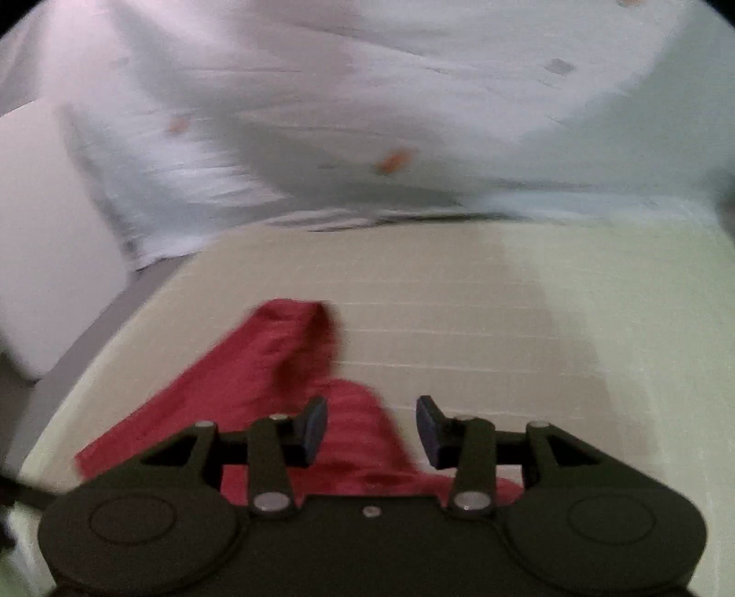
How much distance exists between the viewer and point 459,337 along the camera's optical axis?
0.860ft

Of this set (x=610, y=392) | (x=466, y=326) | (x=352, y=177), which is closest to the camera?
(x=610, y=392)

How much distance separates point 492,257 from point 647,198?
335mm

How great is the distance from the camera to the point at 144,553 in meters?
0.034

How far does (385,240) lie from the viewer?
0.389m

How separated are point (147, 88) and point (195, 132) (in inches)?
7.44

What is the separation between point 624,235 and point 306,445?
0.441 metres

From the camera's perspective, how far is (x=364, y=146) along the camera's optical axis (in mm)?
505

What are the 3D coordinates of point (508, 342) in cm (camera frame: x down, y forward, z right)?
(1.9, 25.0, 10.3)

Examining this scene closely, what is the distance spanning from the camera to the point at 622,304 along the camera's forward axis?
25.8 cm

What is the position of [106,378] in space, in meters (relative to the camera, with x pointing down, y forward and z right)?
(0.066, 0.286, -0.294)

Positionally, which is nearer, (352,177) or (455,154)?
(455,154)

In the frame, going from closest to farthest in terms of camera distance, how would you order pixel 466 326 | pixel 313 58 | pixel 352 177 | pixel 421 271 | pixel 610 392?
pixel 610 392 → pixel 466 326 → pixel 421 271 → pixel 313 58 → pixel 352 177

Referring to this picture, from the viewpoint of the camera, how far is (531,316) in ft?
0.874

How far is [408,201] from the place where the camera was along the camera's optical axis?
17.92 inches

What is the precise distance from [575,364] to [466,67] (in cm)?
38.9

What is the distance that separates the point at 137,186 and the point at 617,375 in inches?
36.47

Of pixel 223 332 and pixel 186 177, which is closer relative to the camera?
pixel 223 332

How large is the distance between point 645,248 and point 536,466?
40.4 cm

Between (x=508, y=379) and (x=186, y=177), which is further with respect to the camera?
(x=186, y=177)

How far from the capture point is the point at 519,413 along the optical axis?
204 mm

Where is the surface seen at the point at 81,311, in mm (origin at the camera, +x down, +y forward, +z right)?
(-11, 403, -479)

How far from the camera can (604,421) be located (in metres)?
0.184
